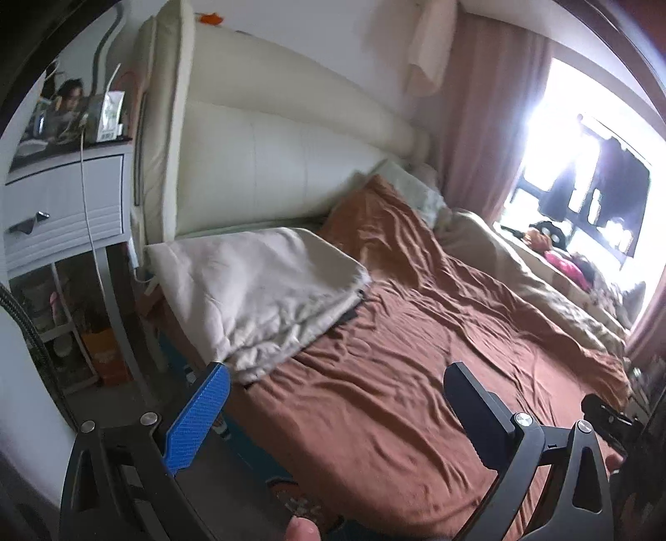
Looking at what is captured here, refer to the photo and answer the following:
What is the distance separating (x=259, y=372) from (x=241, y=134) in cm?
64.0

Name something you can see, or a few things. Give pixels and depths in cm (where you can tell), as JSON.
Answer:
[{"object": "cream padded headboard", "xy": [271, 158], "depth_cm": 70.0}, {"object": "bright window", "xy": [583, 167]}, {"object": "folded cream garment", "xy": [258, 287], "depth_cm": 39.1}, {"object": "rumpled brown sheet", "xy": [416, 375], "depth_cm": 48.1}, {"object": "folded black garment", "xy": [350, 316]}, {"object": "white nightstand", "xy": [63, 200]}]

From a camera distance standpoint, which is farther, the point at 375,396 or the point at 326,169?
the point at 326,169

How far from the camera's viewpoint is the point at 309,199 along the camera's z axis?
899 mm

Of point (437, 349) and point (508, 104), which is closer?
point (437, 349)

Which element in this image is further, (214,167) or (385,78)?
(385,78)

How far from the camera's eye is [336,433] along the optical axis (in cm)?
33.0

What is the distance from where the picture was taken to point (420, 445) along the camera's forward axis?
33.8 cm

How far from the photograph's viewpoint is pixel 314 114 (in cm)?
79.4

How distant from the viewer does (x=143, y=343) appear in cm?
75.1

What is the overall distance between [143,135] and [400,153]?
1.363m

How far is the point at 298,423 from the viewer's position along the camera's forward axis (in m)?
0.328

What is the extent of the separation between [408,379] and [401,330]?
0.164 m

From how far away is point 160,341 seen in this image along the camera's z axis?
54.1 cm

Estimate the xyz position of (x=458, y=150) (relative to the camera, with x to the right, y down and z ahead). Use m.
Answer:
(0.812, -0.893, 1.350)

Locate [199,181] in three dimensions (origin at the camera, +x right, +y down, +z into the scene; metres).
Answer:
(-0.350, -0.281, 0.565)

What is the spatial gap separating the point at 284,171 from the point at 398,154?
35.40 inches

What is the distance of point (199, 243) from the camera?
17.62 inches
